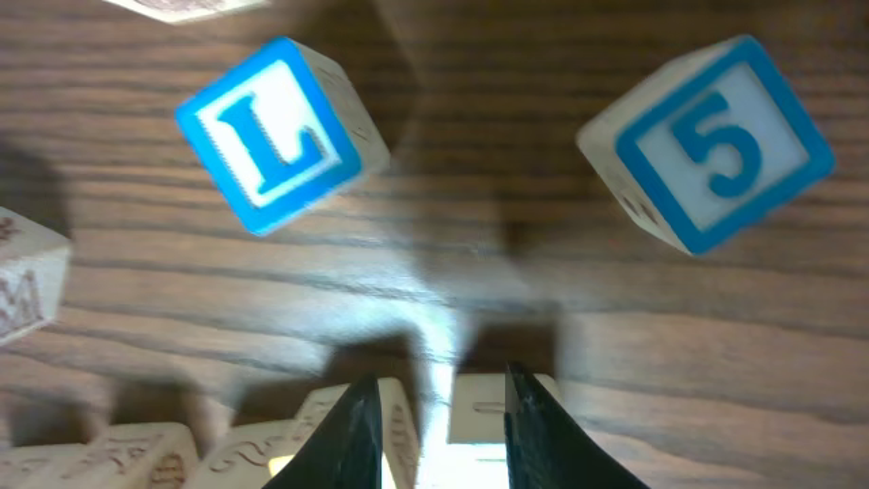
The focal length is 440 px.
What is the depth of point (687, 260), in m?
0.116
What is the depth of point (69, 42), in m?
0.118
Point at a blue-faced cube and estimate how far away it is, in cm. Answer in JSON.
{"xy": [279, 129], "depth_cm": 8.8}
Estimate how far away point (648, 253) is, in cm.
11.7
